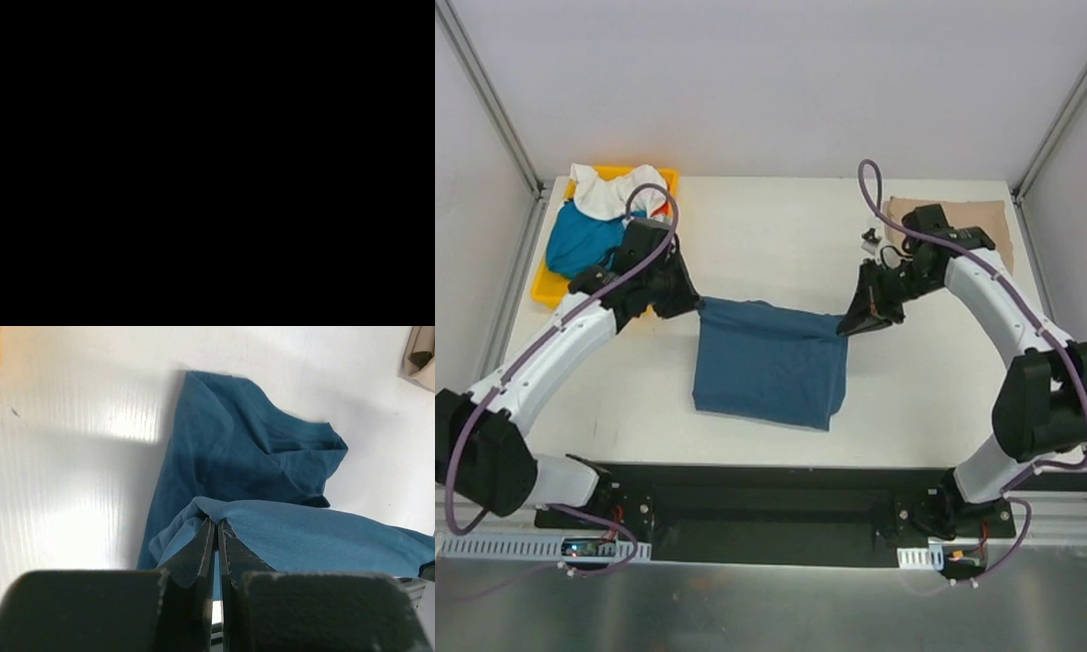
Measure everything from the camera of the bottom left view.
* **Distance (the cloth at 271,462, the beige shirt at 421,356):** 30 centimeters.
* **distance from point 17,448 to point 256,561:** 24 centimeters.
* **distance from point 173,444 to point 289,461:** 16 centimeters.
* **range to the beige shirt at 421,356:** 39 centimeters.
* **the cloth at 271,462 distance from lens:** 34 centimeters.
